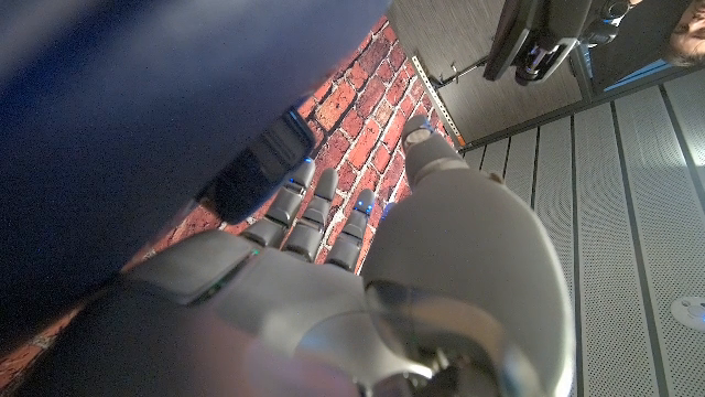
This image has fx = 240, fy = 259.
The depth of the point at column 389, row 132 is 83.0 cm.
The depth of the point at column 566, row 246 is 124.3 cm.
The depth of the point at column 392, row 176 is 80.3 cm.
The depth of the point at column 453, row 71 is 182.4 cm.
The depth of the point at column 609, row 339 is 95.5 cm.
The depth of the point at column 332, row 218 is 63.3 cm.
